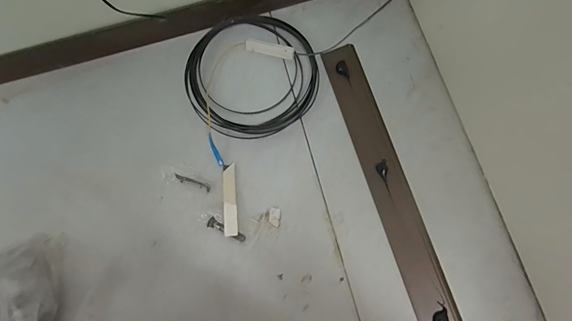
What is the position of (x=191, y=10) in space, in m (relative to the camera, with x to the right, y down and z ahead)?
(-0.150, -0.240, 0.554)

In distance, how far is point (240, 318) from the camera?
0.49 m

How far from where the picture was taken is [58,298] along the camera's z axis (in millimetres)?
509

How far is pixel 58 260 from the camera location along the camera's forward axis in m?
0.54

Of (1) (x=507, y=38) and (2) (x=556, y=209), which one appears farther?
(1) (x=507, y=38)

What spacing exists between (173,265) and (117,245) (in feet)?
0.32

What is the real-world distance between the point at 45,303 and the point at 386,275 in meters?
0.49

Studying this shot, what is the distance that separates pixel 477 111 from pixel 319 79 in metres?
0.26

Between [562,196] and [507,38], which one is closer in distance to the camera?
[562,196]

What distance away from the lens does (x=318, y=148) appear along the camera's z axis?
1.806ft

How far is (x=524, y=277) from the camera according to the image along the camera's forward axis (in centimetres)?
49.0

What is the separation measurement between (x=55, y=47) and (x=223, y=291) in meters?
0.48

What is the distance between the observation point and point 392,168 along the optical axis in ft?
1.75

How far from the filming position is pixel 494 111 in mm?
536

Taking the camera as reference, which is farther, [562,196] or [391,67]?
[391,67]

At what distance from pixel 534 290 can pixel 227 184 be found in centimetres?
47.0

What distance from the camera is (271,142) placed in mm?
555

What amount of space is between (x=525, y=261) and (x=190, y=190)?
508 mm

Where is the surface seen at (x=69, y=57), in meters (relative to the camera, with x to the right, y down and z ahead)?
(-0.384, -0.183, 0.621)

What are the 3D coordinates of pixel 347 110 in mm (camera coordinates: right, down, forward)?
(100, -82, 560)

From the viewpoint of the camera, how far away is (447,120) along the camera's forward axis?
1.815 feet
